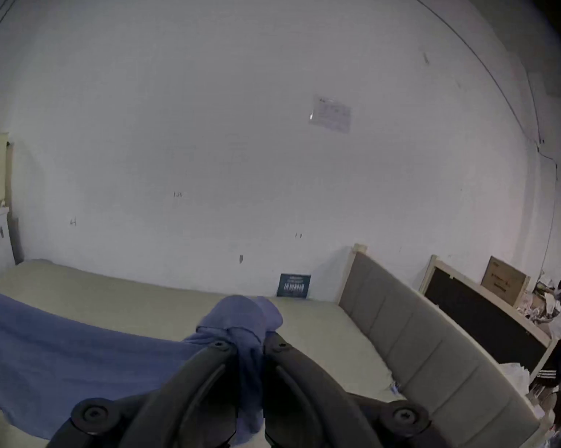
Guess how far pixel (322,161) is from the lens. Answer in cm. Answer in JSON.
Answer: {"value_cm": 98.1}
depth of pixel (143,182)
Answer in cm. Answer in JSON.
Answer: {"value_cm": 80.8}
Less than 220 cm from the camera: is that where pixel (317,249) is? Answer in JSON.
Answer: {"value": true}
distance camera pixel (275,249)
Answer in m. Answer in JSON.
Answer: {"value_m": 1.023}
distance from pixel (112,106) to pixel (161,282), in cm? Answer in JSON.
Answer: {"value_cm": 95.7}
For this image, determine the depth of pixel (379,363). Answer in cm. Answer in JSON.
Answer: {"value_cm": 60.1}
